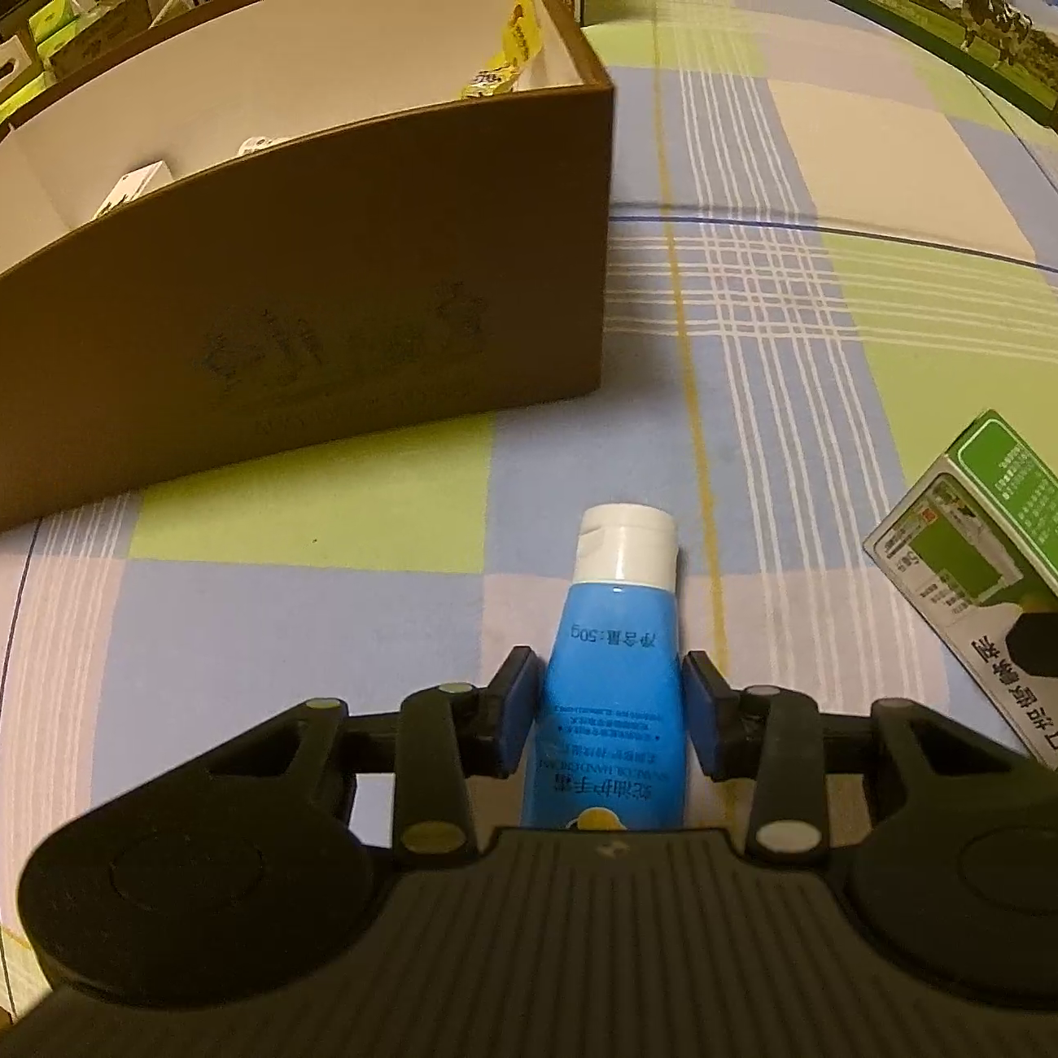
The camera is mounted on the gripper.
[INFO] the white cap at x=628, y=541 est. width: 27 mm
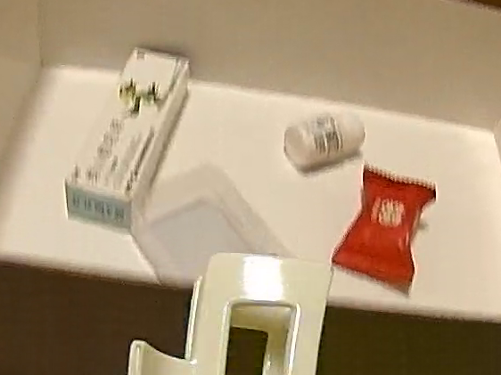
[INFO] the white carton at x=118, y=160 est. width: 43 mm
